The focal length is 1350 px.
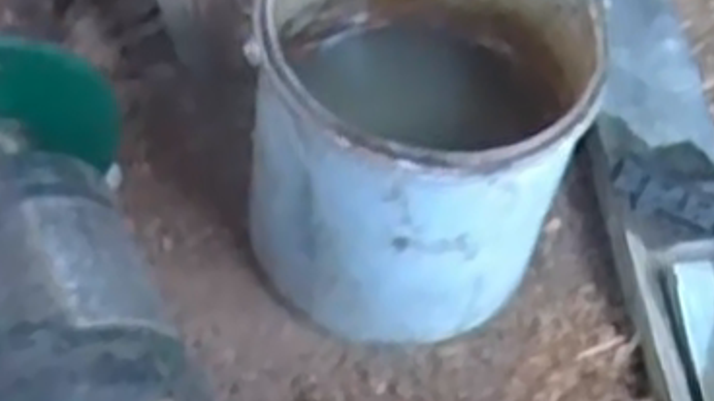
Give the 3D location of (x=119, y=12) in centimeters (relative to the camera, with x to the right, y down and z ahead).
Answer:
(-15.6, -12.4, 90.2)

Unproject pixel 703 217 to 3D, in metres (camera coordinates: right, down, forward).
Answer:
(0.207, 0.011, 0.801)

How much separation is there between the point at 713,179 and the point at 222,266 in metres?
0.30

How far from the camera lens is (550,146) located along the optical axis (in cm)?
65.7

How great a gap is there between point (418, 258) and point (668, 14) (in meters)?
0.30

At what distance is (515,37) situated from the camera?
787mm

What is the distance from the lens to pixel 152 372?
56.0cm

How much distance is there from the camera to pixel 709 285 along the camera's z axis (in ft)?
2.47

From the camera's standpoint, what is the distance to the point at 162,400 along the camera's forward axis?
562 mm

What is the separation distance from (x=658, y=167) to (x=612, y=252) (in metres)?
0.06

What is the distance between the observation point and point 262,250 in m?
0.79

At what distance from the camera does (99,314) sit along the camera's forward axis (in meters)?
0.57

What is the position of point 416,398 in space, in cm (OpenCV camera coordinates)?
(3.4, 11.2, 76.0)

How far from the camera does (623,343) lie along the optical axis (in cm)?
78.2

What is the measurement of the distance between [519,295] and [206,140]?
0.746 ft

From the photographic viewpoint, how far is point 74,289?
57.0cm
